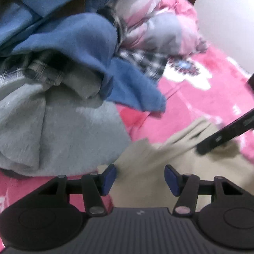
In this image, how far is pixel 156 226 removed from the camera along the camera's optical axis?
0.048 metres

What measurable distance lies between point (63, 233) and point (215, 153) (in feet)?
0.819

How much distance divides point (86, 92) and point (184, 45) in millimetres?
369

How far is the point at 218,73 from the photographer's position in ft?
1.609

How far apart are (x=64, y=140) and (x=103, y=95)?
11.6 centimetres

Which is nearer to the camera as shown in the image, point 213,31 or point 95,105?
point 95,105

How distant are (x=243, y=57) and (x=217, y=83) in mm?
1059

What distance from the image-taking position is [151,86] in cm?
30.2

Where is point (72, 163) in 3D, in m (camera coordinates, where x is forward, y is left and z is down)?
(0.199, 0.080, 0.053)

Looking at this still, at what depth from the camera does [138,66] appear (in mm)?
358

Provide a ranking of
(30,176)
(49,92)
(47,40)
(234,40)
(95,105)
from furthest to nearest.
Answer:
(234,40) > (95,105) > (49,92) > (30,176) > (47,40)

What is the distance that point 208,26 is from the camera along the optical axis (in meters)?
1.093

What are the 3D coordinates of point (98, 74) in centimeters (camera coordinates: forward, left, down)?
(23.9, 5.0, -9.2)

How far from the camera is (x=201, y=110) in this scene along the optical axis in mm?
326

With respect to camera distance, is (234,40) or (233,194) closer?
(233,194)

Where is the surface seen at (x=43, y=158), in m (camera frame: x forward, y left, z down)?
(0.185, 0.125, 0.045)

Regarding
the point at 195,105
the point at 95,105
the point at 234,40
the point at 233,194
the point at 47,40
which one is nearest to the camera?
the point at 233,194

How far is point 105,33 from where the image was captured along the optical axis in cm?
20.9

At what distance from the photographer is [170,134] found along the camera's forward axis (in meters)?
0.270

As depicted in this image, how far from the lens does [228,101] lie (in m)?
0.380

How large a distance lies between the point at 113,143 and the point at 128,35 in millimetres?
321

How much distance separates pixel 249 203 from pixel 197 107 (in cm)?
32.0
